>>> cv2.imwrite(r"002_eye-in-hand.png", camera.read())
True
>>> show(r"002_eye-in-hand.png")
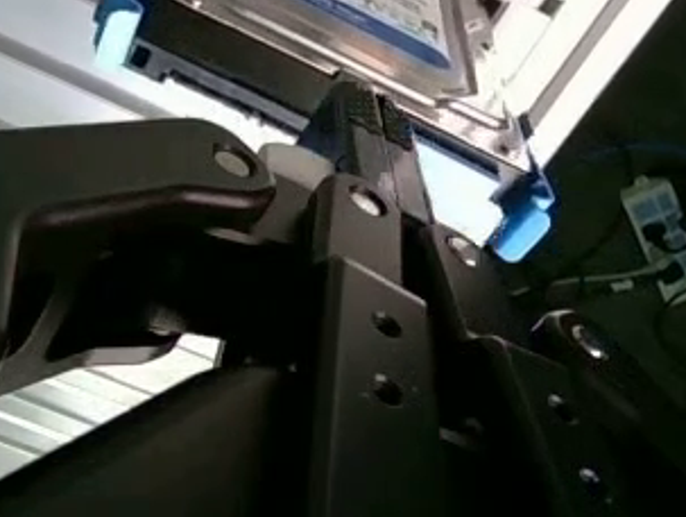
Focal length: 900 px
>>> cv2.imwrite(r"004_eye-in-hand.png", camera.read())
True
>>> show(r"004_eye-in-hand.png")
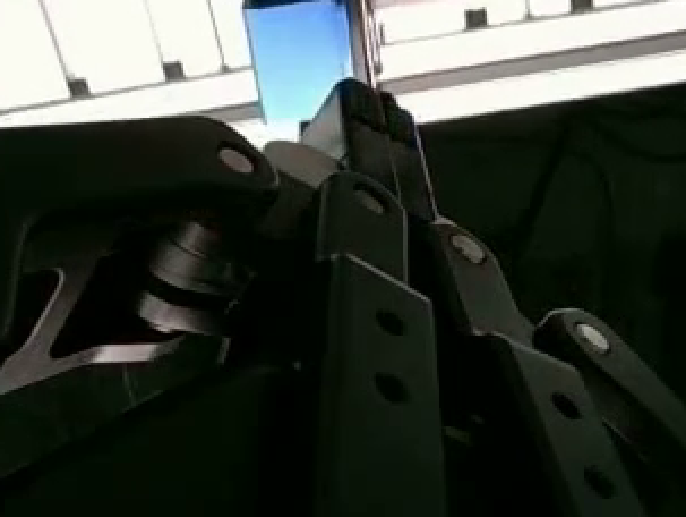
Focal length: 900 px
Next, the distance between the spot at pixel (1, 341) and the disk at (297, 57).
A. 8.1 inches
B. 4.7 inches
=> B
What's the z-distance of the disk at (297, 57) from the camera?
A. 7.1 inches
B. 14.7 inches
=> A
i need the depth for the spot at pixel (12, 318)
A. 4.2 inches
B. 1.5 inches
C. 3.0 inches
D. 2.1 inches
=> C
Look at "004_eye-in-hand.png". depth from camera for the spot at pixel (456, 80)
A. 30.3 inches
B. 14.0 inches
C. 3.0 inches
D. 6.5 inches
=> B
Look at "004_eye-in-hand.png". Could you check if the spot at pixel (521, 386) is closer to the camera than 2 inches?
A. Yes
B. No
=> B
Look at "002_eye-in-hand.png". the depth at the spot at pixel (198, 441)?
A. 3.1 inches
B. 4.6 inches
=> A
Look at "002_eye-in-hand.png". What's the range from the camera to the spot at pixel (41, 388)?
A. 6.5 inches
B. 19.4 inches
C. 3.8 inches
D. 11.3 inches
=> B
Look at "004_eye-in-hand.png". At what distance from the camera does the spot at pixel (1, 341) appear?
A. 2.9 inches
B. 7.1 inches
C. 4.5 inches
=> A
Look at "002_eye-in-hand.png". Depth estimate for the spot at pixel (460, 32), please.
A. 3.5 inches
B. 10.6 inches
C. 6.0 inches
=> B
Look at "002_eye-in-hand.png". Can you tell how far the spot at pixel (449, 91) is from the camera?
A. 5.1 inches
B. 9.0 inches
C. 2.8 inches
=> B
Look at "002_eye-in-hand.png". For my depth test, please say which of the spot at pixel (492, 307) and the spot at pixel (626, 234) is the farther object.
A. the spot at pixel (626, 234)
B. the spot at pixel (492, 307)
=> A
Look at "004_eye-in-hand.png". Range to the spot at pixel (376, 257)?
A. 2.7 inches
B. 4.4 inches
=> B
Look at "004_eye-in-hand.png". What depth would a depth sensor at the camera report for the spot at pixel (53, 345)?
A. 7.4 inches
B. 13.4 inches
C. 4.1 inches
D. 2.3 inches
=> C
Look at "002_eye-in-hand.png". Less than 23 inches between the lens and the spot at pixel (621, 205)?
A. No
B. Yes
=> A
